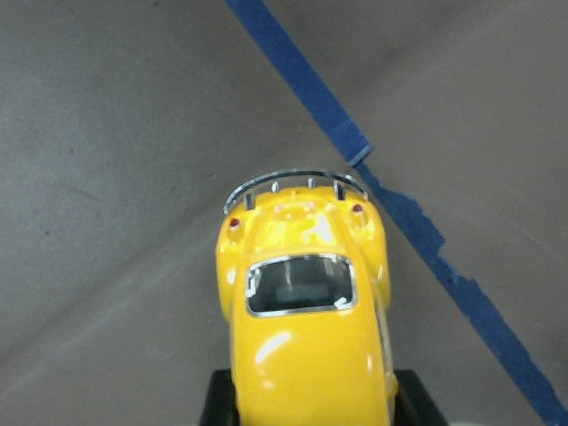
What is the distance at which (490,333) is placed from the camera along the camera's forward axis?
181 mm

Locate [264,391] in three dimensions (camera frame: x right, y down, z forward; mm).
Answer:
(-5, 43, 122)

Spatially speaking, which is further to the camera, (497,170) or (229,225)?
(497,170)

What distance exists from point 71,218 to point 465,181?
0.138m

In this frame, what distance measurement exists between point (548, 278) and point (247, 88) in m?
0.124

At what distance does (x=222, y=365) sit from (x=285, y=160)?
77 millimetres

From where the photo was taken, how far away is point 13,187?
0.179m

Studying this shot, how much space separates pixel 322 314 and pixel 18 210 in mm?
121

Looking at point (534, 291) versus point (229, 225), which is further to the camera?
point (534, 291)

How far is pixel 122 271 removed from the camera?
0.594ft

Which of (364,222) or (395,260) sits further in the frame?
(395,260)

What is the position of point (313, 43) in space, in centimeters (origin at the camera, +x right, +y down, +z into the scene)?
(1.0, -5.7, 17.3)

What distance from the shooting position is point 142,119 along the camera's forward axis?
0.176m

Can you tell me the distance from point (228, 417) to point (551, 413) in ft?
0.410

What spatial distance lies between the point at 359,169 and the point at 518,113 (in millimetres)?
56

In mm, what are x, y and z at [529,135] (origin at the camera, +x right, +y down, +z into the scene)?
(83, -26, 175)

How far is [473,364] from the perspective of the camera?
0.598 feet

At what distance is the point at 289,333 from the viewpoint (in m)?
0.122

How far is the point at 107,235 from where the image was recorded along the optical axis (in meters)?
0.180

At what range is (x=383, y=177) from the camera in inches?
6.96

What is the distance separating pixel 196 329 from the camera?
18.3cm
